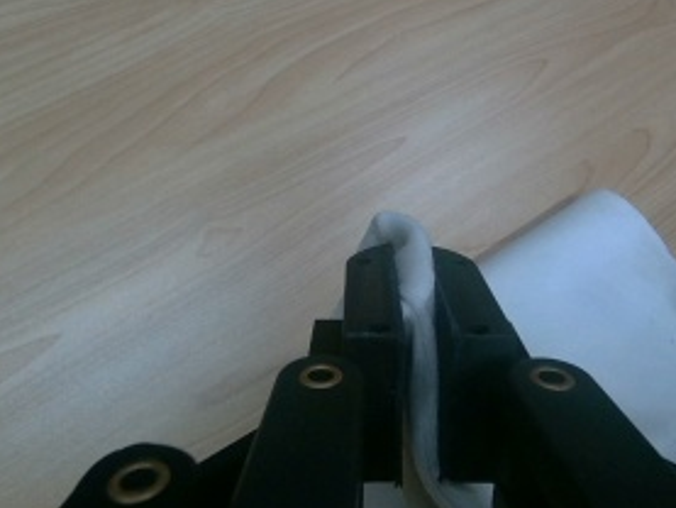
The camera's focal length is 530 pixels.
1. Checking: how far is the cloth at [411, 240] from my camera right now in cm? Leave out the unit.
10.8
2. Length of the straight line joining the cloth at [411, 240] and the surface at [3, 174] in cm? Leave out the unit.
21.4
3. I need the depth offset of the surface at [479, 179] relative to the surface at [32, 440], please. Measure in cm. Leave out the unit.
5.3
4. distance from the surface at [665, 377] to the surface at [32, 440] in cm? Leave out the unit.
25.2
